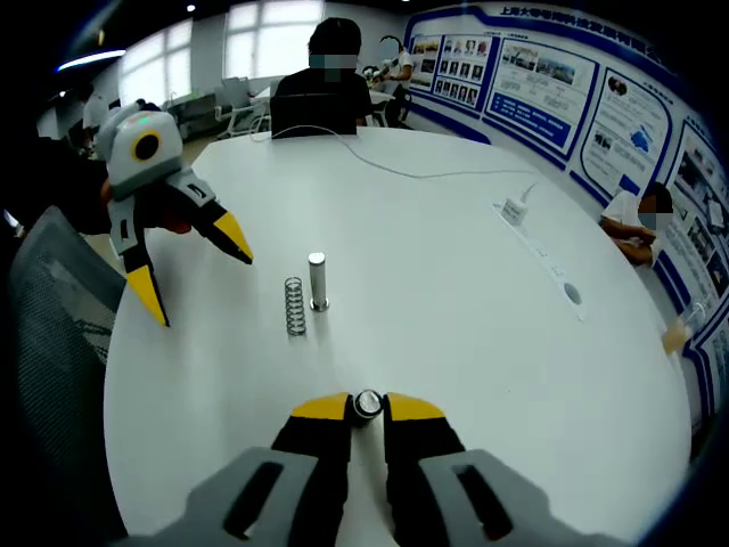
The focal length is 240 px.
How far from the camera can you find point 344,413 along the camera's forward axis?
0.08 meters

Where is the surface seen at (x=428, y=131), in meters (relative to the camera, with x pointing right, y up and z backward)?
(0.917, 2.287, -3.067)

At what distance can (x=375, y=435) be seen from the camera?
140 mm

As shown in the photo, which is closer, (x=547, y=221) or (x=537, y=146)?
(x=547, y=221)

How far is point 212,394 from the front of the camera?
0.14 m

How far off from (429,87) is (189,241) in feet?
12.84

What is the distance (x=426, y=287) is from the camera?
0.767ft

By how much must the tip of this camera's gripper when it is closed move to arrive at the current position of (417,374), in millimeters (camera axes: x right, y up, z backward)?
(34, -11, -49)

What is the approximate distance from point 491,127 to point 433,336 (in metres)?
2.79

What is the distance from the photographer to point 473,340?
0.655 feet

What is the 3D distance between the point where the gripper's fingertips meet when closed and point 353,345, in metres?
0.06

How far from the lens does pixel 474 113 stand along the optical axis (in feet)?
6.93

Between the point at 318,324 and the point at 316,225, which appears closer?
the point at 318,324

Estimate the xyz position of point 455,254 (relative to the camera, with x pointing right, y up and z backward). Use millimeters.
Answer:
(104, 32, -274)

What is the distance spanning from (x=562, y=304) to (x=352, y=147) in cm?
50.6

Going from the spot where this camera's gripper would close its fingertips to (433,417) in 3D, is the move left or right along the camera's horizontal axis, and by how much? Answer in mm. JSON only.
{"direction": "right", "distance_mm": 20}

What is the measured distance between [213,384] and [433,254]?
25.5 cm

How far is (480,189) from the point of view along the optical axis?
0.42 meters

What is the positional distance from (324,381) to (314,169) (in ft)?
1.17

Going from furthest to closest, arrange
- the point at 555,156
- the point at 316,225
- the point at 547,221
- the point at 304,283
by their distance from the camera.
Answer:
1. the point at 555,156
2. the point at 547,221
3. the point at 316,225
4. the point at 304,283

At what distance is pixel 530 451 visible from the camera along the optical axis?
129mm

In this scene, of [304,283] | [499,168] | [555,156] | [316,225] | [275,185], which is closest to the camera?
[304,283]

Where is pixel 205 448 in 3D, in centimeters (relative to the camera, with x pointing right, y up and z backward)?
(-11.7, -12.0, -11.0)

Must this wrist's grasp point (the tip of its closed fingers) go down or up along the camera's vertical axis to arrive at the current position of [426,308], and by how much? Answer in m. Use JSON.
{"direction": "up", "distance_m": 0.037}

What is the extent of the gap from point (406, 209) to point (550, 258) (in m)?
0.26

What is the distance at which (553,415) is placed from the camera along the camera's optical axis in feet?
0.49

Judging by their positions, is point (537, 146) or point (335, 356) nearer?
point (335, 356)
